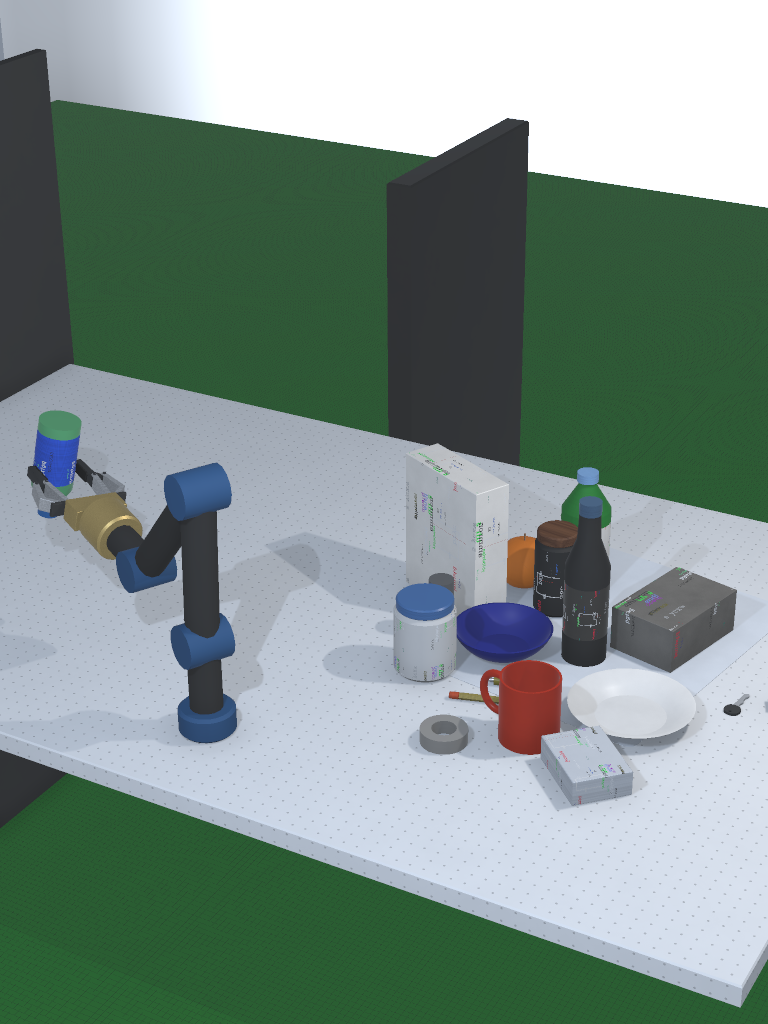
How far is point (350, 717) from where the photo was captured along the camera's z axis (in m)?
2.38

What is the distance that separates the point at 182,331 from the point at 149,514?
300.0cm

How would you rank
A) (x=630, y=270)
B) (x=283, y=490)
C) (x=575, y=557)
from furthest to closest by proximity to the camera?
(x=630, y=270) → (x=283, y=490) → (x=575, y=557)

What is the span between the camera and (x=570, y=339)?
18.835ft

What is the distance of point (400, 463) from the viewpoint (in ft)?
9.99

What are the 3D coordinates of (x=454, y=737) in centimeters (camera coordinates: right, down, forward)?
(8.7, 27.8, 230.7)

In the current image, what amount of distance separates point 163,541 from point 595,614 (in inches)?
22.69

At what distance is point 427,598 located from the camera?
2431mm

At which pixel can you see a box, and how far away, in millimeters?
(673, 619), 2467 millimeters

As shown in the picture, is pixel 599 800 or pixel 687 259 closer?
pixel 599 800

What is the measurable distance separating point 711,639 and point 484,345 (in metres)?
1.99

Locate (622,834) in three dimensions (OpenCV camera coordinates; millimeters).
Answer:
(275, 372, 2161)

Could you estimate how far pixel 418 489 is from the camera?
2597 millimetres

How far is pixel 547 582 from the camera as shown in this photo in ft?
8.44

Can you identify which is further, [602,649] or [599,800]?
[602,649]

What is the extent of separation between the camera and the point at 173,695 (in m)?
2.43

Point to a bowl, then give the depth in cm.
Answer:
[503,631], 255.6 cm

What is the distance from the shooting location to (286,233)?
665.5 centimetres

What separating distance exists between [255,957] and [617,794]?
3.940ft
